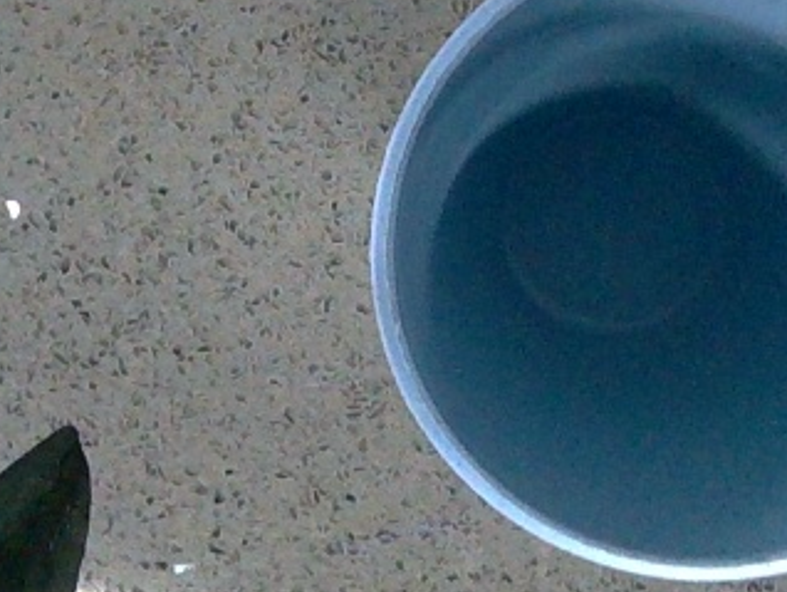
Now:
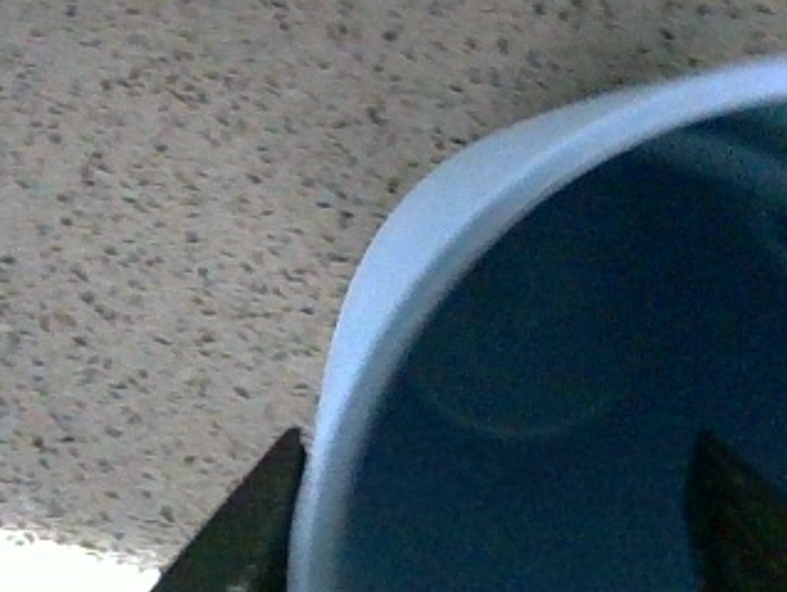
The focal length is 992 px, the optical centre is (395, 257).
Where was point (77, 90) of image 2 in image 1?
[234, 48]
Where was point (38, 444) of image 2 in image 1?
[179, 355]
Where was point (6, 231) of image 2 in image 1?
[163, 167]
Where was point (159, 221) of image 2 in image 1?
[300, 162]
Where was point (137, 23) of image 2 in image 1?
out of view
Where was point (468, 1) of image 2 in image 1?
out of view
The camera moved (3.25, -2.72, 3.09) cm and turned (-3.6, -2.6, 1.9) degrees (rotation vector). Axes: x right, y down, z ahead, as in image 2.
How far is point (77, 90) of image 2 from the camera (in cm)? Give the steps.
Same point in image 1: (234, 48)
Lens distortion: small
With the camera's turn undone = (234, 48) rotated by (3.6, 2.6, -1.9) degrees = (270, -12)
Disparity in x = 270 − 77 = 193 px
Pixels from centre = 270 − 395 = -125 px
Depth = (focal length × move right − pixels from centre × move ahead) ÷ disparity = (992 × 3.25 − (-125) × 3.09) ÷ 193 = (3224 − (-386.25)) ÷ 193 = 3610.25 ÷ 193 = 18.7 cm
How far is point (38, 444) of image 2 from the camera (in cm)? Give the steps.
Same point in image 1: (179, 355)
Lens distortion: small
With the camera's turn undone = (179, 355) rotated by (3.6, 2.6, -1.9) degrees = (229, 298)
Disparity in x = 229 − 38 = 191 px
Pixels from centre = 229 − 395 = -166 px
Depth = (focal length × move right − pixels from centre × move ahead) ÷ disparity = (992 × 3.25 − (-166) × 3.09) ÷ 191 = (3224 − (-512.94)) ÷ 191 = 3736.94 ÷ 191 = 19.6 cm
